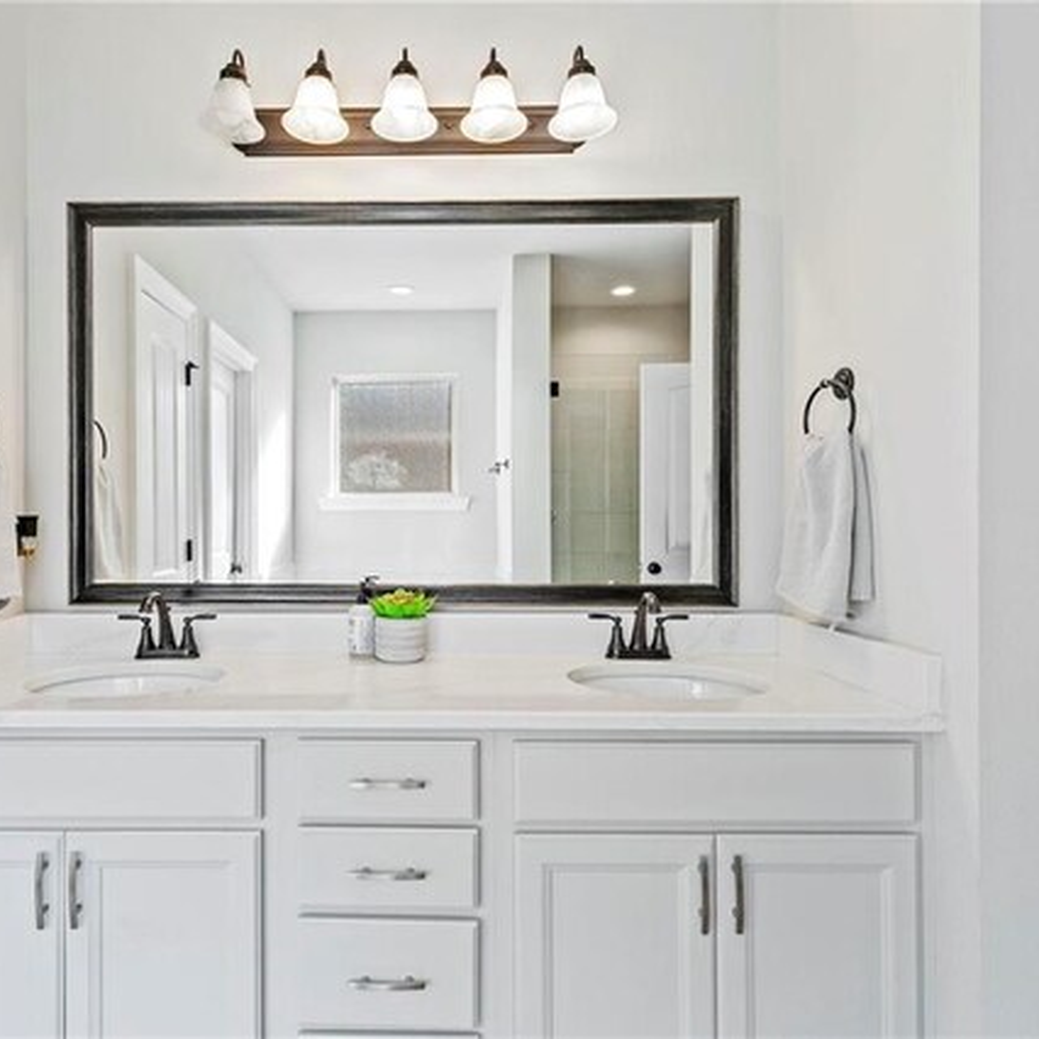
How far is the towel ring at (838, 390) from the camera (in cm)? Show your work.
Opposite edges: (850, 367), (850, 434)
Real size ≈ 13.1 cm
Apparent size = 434 − 367 = 67 px
Focal length ≈ 850 px
Depth = focal length × real size ÷ apparent size = 850 × 13.1 ÷ 67 = 166.2 cm
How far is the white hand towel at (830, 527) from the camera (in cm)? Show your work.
Opposite edges: (828, 431), (827, 624)
Real size ≈ 36.5 cm
Apparent size = √((828 − 827)² + (624 − 431)²) = 193 px
Depth = focal length × real size ÷ apparent size = 850 × 36.5 ÷ 193 = 160.8 cm
